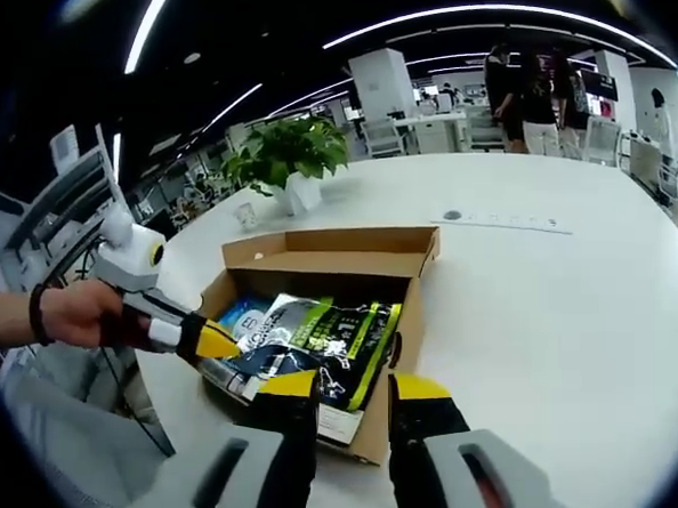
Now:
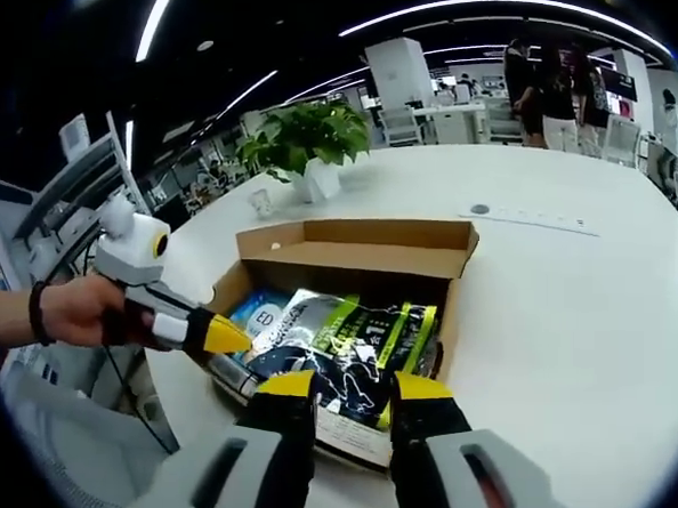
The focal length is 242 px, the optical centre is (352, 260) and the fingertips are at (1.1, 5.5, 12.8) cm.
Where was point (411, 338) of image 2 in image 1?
[378, 332]
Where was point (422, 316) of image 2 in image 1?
[389, 313]
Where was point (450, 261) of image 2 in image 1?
[412, 263]
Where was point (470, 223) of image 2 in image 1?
[437, 228]
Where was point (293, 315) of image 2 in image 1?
[274, 318]
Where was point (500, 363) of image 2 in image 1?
[468, 357]
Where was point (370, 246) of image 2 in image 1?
[344, 252]
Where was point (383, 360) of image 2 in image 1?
[353, 351]
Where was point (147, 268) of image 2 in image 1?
[145, 276]
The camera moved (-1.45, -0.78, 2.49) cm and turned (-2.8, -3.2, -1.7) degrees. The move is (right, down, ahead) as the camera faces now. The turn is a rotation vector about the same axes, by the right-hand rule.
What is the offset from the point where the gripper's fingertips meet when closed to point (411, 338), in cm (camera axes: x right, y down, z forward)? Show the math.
Same point in image 1: (378, 332)
Lens distortion: too large to triangulate
Estimated depth ≈ 18.2 cm
Right of the camera ≈ 4.7 cm
Down from the camera ≈ 6.3 cm
Offset = (right, down, depth) − fingertips = (4.7, 6.3, 18.2) − (1.1, 5.5, 12.8) = (3.6, 0.8, 5.4) cm
Between the fingers? no
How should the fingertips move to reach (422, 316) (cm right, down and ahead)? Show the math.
Same point in image 1: (389, 313)
Lens distortion: too large to triangulate
Estimated depth ≈ 19.6 cm
Right of the camera ≈ 6.0 cm
Down from the camera ≈ 4.8 cm
Offset = (right, down, depth) − fingertips = (6.0, 4.8, 19.6) − (1.1, 5.5, 12.8) = (4.9, -0.7, 6.8) cm
Between the fingers? no
